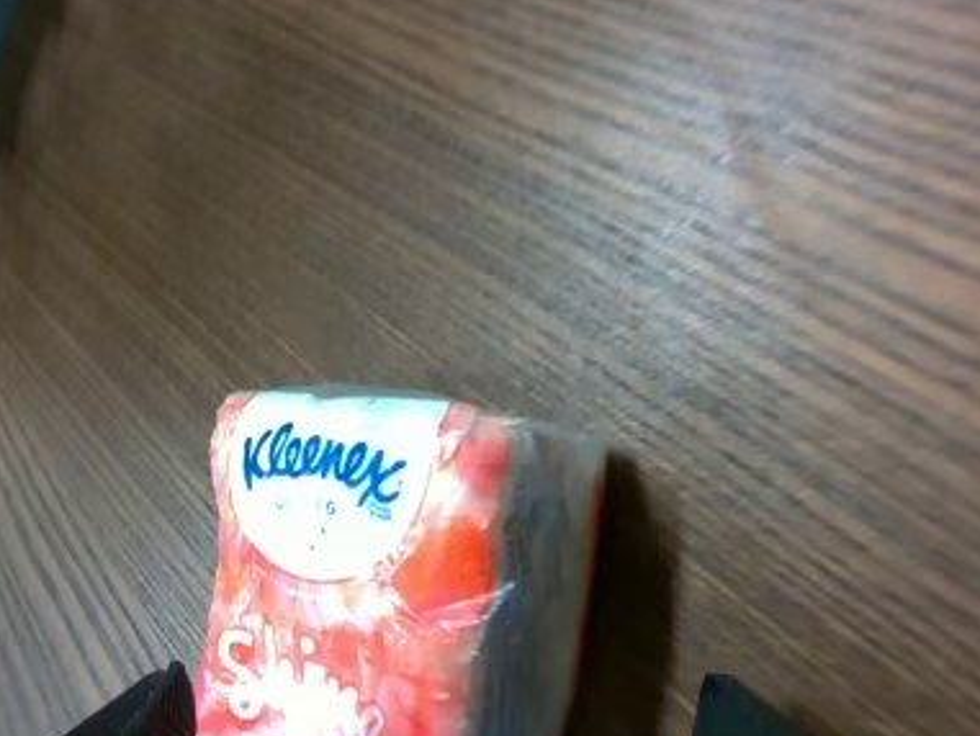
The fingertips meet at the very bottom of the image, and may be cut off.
Query: How close are the fingertips to the packet located at column 407, row 503, distance-wise?
Result: roughly 2.5 cm
